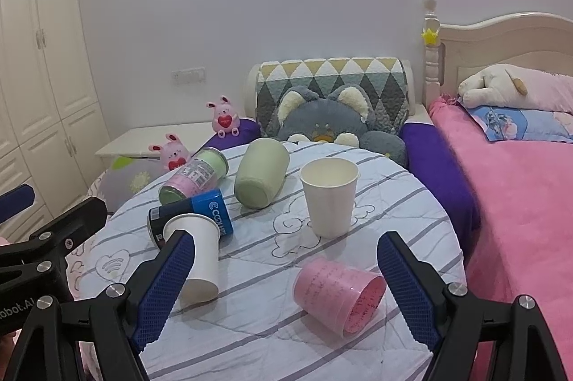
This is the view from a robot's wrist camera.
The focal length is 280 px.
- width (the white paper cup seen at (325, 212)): 5.7 cm
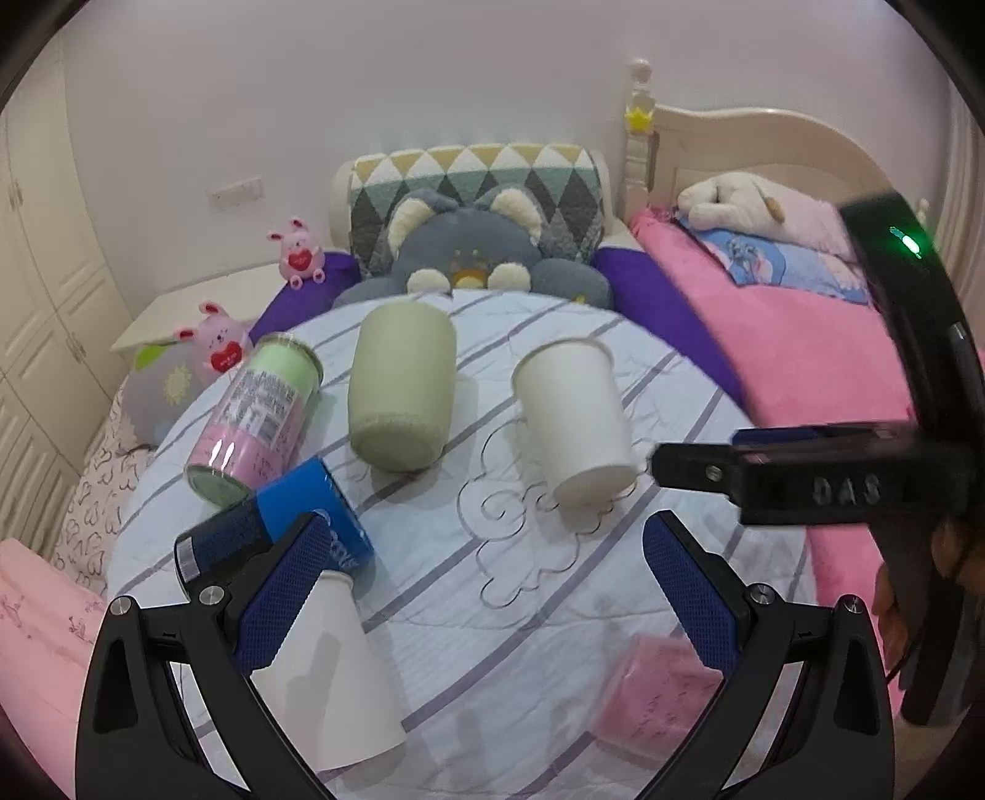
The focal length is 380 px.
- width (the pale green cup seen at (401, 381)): 6.8 cm
